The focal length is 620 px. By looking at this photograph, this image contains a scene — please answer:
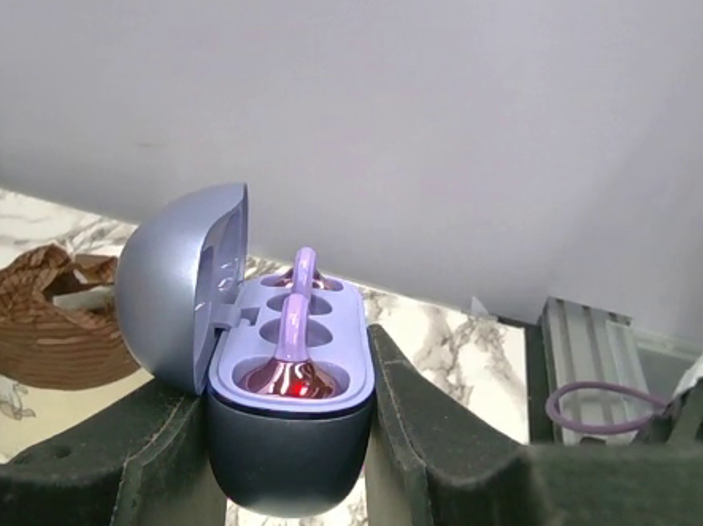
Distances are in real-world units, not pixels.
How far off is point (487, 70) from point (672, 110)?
171 mm

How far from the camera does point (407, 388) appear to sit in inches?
4.02

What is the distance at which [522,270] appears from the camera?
0.690m

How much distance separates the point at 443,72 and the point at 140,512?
581 millimetres

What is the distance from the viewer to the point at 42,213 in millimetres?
679

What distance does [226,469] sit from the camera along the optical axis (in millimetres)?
97

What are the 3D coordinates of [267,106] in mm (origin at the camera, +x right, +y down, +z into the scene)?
(-89, -164, 650)

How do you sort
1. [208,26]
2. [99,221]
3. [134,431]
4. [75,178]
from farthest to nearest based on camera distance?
[75,178]
[99,221]
[208,26]
[134,431]

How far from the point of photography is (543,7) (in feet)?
1.817

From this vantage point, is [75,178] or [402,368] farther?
[75,178]

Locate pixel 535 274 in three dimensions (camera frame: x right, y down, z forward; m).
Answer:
(0.201, 0.013, 0.689)

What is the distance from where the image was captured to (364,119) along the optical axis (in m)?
0.637

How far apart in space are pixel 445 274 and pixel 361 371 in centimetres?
61.5

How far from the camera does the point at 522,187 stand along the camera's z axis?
0.642 meters

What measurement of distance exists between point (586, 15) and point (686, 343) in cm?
37.0

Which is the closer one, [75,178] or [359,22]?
[359,22]

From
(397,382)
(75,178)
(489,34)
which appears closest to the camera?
(397,382)

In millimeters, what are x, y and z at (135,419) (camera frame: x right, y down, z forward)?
(-31, 22, 88)

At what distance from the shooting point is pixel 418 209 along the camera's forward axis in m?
0.676

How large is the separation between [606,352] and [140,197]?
1.808 feet

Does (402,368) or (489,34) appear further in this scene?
(489,34)

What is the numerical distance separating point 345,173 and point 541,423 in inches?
12.52

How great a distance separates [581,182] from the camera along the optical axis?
0.628m
